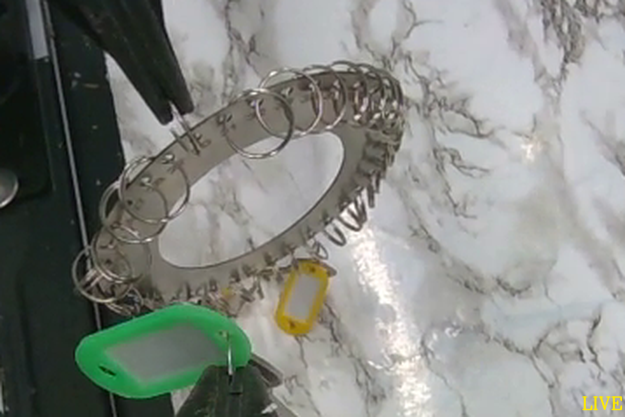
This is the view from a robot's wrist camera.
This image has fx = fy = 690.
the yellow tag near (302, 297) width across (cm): 2.6
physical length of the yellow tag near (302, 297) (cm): 4.5
